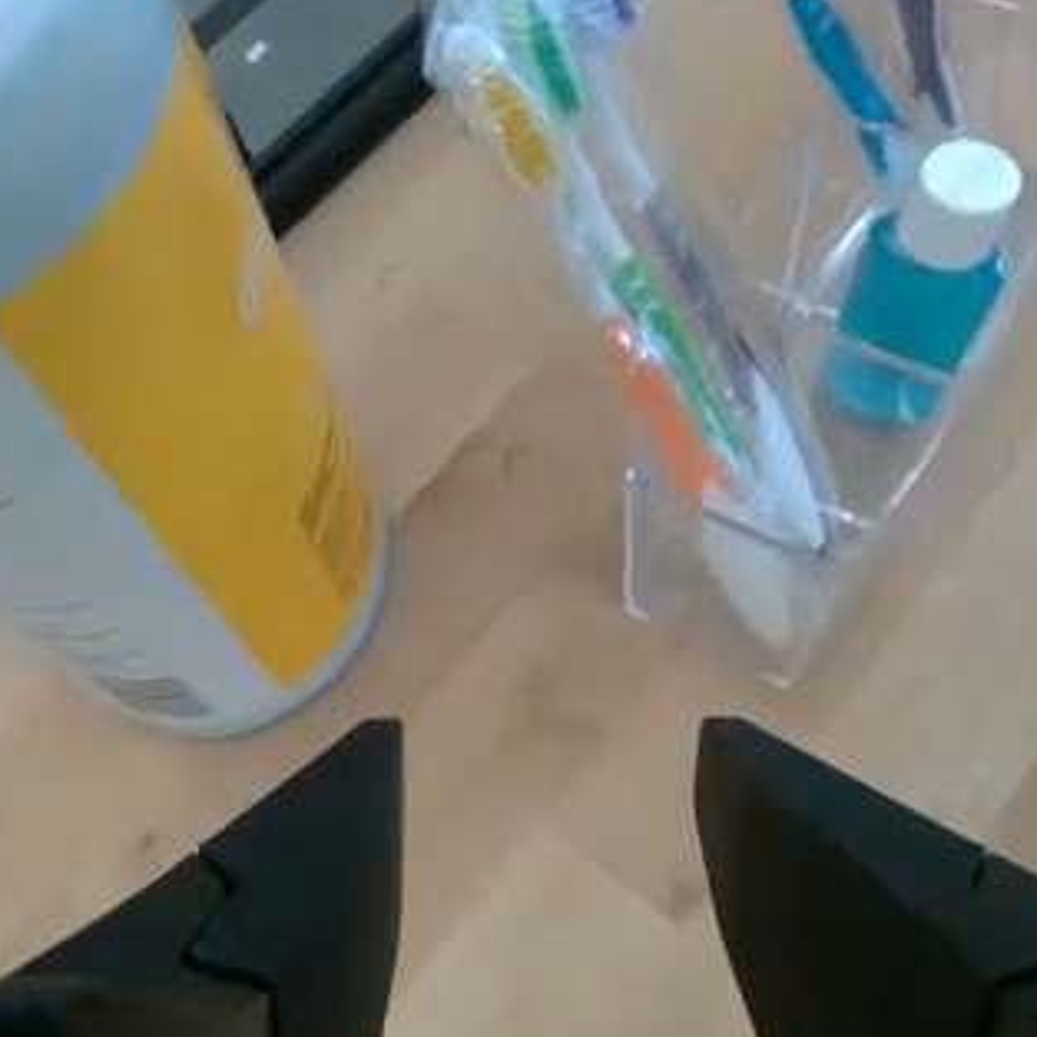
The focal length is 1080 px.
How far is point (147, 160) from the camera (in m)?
0.16
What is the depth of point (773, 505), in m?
0.27
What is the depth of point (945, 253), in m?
0.25
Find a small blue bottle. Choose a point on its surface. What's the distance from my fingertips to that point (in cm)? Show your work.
Where the fingertips would meet: at (545, 755), depth ≈ 11.0 cm
Small blue bottle: at (926, 279), depth ≈ 26.4 cm
Ahead = object depth - fingertip depth = 26.4 - 11.0 = 15.4 cm
Right of the fingertips ≈ 10.8 cm
Down from the fingertips ≈ -9.0 cm
Total distance = √(ahead² + right² + down²) = √(15.4² + 10.8² + (-9.0)²) = 20.9 cm
